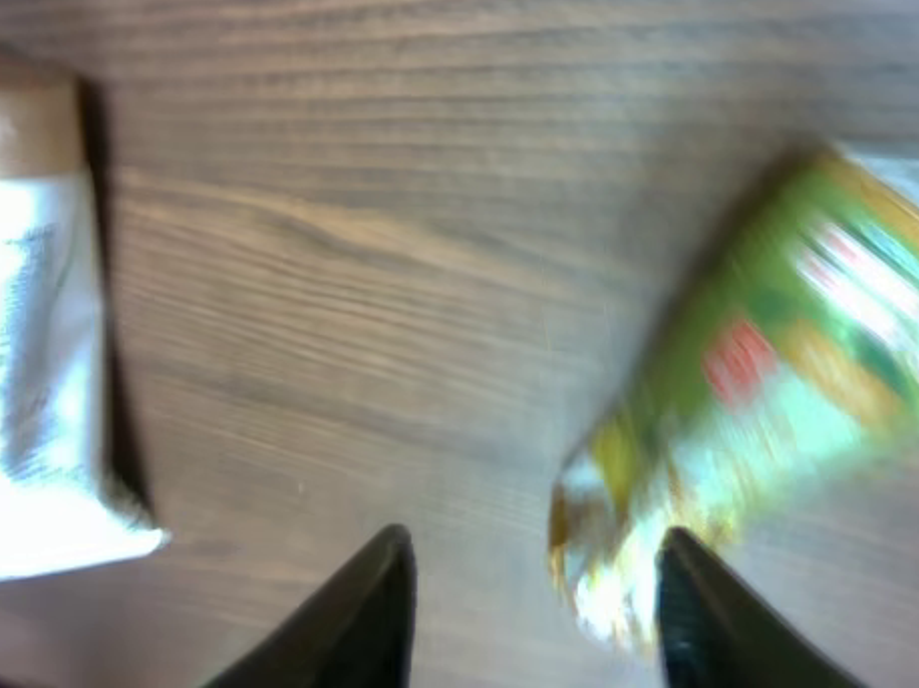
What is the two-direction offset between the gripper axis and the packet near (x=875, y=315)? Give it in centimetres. 6.0 cm to the right; 2.5 cm up
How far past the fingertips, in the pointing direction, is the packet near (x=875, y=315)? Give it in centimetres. Roughly 3.3 cm
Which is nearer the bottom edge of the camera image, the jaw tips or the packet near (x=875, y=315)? The jaw tips
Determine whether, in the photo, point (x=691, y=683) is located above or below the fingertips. Below
